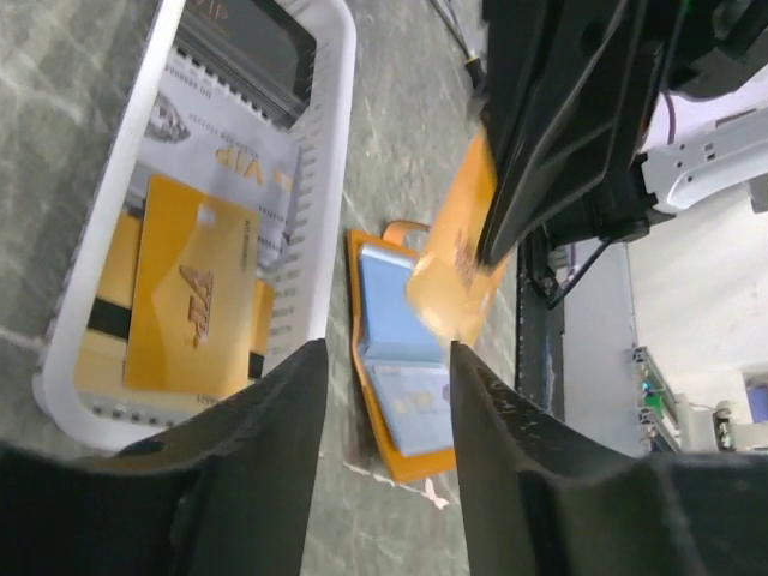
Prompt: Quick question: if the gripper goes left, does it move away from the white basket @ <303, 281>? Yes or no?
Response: No.

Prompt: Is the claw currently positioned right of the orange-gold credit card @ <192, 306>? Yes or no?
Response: Yes.

